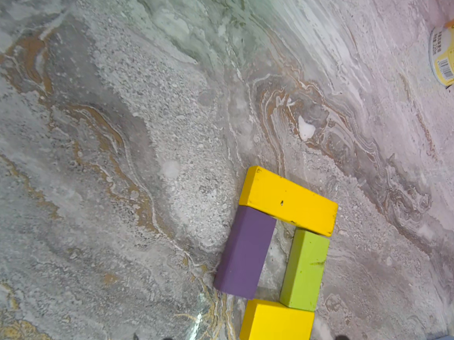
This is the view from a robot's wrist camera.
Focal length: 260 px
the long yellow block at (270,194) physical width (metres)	0.030
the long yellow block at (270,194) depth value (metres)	0.201
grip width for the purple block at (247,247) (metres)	0.032
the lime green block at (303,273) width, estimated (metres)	0.032
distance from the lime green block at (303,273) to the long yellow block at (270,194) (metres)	0.071
